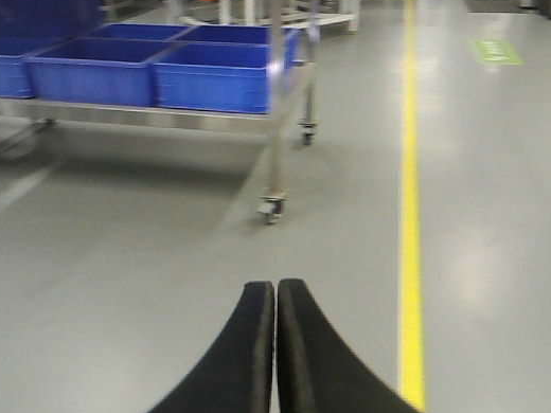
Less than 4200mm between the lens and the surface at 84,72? Yes
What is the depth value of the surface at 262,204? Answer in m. 1.877m
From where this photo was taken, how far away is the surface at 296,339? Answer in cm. 9.1cm
